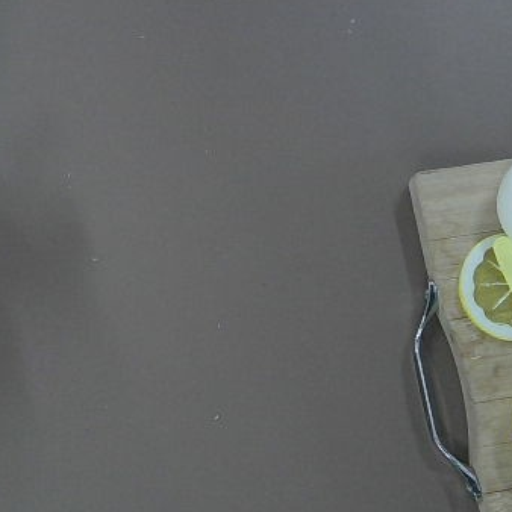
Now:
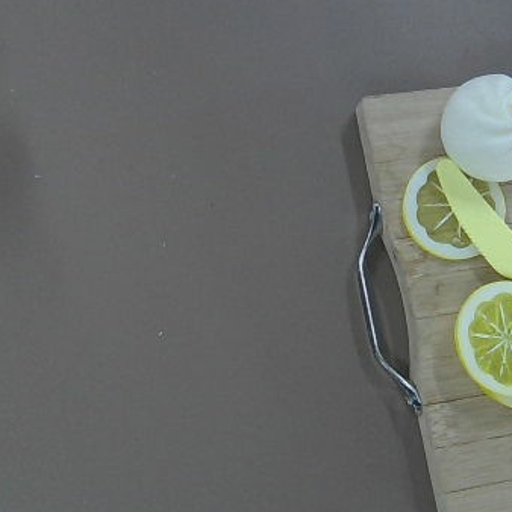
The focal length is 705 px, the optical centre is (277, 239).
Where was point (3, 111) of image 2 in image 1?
[61, 195]
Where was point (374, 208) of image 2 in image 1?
[430, 287]
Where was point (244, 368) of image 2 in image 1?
[300, 453]
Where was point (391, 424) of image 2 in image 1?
[450, 511]
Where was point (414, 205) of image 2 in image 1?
[470, 284]
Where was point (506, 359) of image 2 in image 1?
out of view
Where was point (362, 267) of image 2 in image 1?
[418, 348]
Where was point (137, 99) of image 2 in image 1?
[190, 179]
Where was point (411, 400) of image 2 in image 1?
[470, 488]
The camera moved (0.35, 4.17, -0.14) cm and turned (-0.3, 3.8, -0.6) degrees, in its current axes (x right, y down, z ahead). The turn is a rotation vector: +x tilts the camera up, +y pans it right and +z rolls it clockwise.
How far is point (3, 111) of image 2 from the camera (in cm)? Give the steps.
Match in image 1: (61, 195)
Lens distortion: small
Corrected for the turn = (61, 195) rotated by (0.3, -3.8, 0.6) degrees = (9, 188)
Shift in y = 188 - 111 = 77 px
Pixels from centre = 188 - 239 = -51 px
Depth = (focal length · move down - pixels from centre · move ahead) / shift = (705 · 4.17 - (-51) · (-0.14)) / 77 = (2939.85 - 7.14) / 77 = 2932.71 / 77 = 38.1 cm
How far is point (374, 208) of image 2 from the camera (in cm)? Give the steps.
Match in image 1: (430, 287)
Lens distortion: small
Corrected for the turn = (430, 287) rotated by (0.3, -3.8, 0.6) degrees = (381, 284)
Shift in y = 284 - 208 = 76 px
Pixels from centre = 284 - 239 = 45 px
Depth = (focal length · move down - pixels from centre · move ahead) / shift = (705 · 4.17 - 45 · (-0.14)) / 76 = (2939.85 - (-6.3)) / 76 = 2946.15 / 76 = 38.8 cm
